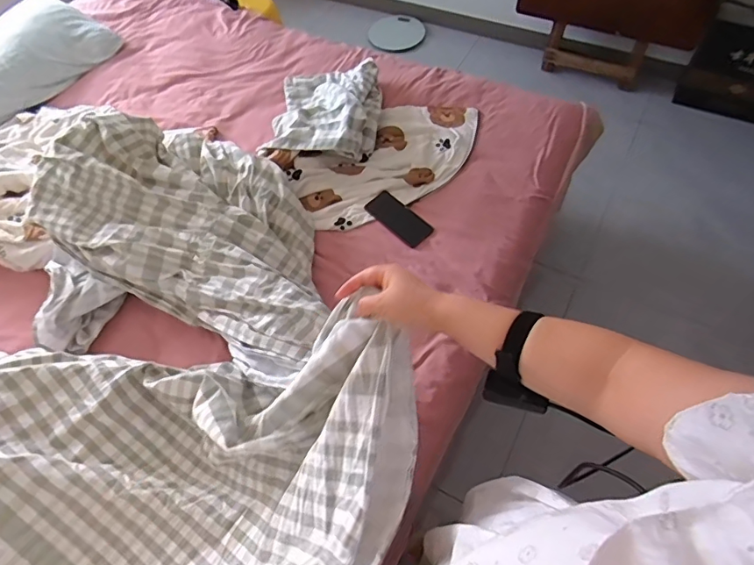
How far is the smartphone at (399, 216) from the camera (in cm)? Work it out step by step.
Opposite edges: (373, 198), (424, 240)
Real size across the line of sight ≈ 15.2 cm
Size in the image = √((424 - 373)² + (240 - 198)²) = 66 px
Focal length ≈ 490 px
Depth = focal length × real size / size in the image = 490 × 15.2 / 66 = 112.8 cm
